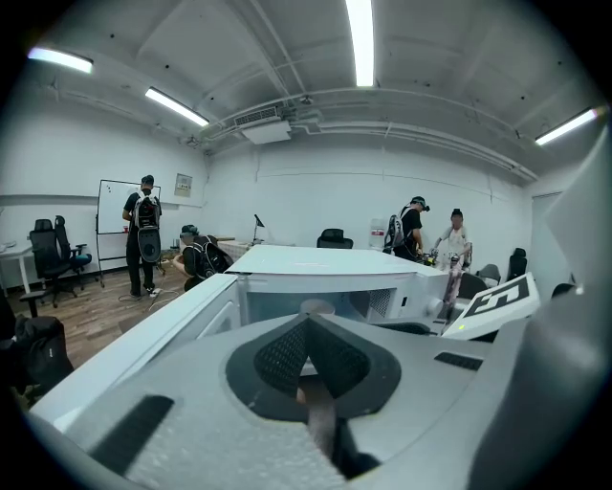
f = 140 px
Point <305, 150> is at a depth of 8 feet.
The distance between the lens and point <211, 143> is 9 feet.
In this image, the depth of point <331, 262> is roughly 1 foot.
